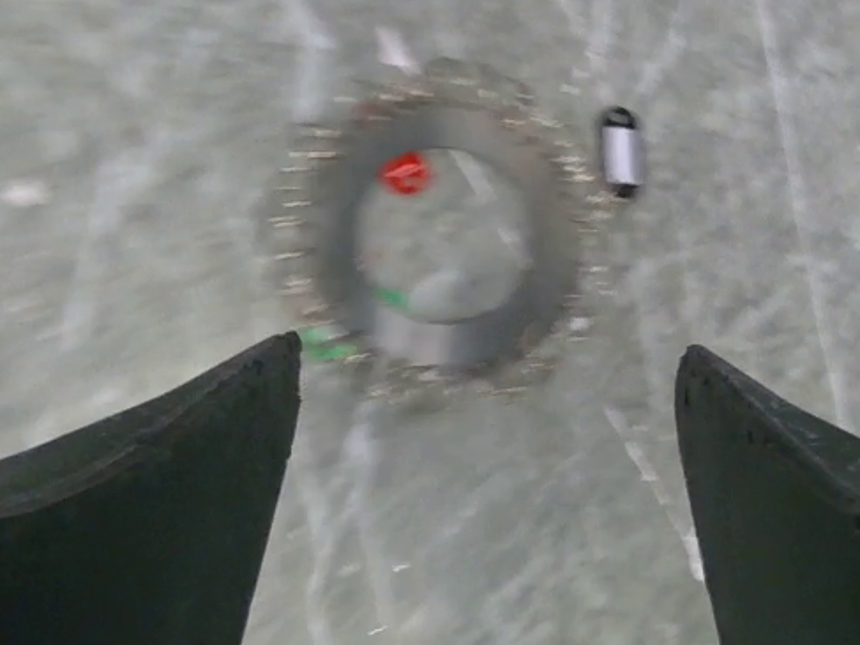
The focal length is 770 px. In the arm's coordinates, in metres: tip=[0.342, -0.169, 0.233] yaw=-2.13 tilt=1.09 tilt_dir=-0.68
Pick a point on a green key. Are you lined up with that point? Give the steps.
Green key: at (327, 345)
Going straight down, the gripper lands at: (395, 387)
Gap right in the image ≈ -0.033 m
Gap up in the image ≈ 0.018 m
Image right, in the arm's axes = (cos(yaw), sin(yaw)) = (cos(-2.13), sin(-2.13)) = (-0.531, -0.848)
Image up, in the arm's axes = (-sin(yaw), cos(yaw)) = (0.848, -0.531)
Move = gap right × image right + gap up × image up = -0.033 × (-0.531, -0.848) + 0.018 × (0.848, -0.531) = (0.033, 0.018) m
Target = tip + move = (0.342, -0.169) + (0.033, 0.018) = (0.375, -0.151) m
Distance to move = √(0.033² + 0.018²) = 0.038 m
Lined up (within 0.02 m)? 0.038 ≥ 0.02, so no
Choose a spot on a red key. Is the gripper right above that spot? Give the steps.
Red key: at (405, 170)
Going straight down, the gripper lands at: (395, 387)
Gap right in the image ≈ 0.000 m
Gap up in the image ≈ 0.104 m
Image right, in the arm's axes = (cos(yaw), sin(yaw)) = (cos(-2.13), sin(-2.13)) = (-0.531, -0.848)
Image up, in the arm's axes = (-sin(yaw), cos(yaw)) = (0.848, -0.531)
Move = gap right × image right + gap up × image up = 0.000 × (-0.531, -0.848) + 0.104 × (0.848, -0.531) = (0.088, -0.055) m
Target = tip + move = (0.342, -0.169) + (0.088, -0.055) = (0.430, -0.224) m
Distance to move = √(0.088² + (-0.055)²) = 0.104 m
Lined up (within 0.02 m)? 0.104 ≥ 0.02, so no
